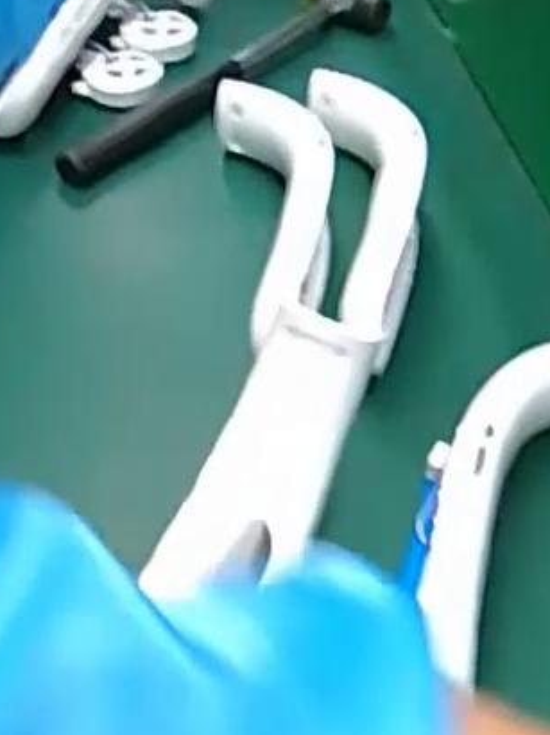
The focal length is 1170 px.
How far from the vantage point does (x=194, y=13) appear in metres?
0.728

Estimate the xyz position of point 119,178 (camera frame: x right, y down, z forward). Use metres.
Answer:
(-0.083, -0.101, 0.617)

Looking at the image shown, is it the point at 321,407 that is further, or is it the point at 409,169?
the point at 409,169

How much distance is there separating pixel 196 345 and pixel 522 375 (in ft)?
0.799

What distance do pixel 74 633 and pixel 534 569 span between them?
32.2cm

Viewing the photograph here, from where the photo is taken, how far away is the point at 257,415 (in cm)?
44.8

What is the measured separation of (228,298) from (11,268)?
12.0cm

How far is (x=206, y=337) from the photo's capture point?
63.9 centimetres

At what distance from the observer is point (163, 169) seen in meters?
0.622

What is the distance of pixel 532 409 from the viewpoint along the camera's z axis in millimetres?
442

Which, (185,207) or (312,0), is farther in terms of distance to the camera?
(312,0)

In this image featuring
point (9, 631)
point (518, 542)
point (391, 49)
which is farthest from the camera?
point (391, 49)

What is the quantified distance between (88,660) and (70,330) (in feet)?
1.500

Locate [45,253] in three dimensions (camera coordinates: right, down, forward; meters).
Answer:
(-0.124, -0.061, 0.626)

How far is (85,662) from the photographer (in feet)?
0.662

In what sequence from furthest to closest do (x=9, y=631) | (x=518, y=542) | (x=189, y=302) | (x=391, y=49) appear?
(x=391, y=49) → (x=189, y=302) → (x=518, y=542) → (x=9, y=631)

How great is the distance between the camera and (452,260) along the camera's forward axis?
0.598 metres

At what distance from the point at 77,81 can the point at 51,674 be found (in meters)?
0.507

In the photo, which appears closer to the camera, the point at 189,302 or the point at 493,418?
the point at 493,418

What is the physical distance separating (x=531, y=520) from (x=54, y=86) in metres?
0.356

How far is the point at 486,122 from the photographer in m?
0.634

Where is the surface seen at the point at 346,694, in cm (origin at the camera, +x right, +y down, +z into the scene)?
(1.3, 5.8, 21.3)

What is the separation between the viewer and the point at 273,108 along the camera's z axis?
0.595m
